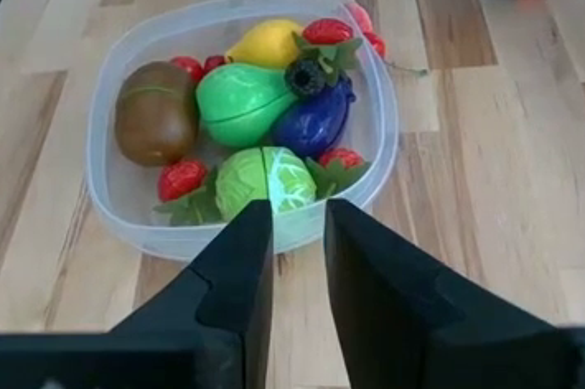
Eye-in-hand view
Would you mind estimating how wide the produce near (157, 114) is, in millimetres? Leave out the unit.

47

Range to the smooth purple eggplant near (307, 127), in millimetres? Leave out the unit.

283

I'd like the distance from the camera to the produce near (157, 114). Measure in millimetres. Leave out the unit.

304

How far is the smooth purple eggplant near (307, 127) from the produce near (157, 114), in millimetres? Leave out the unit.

86

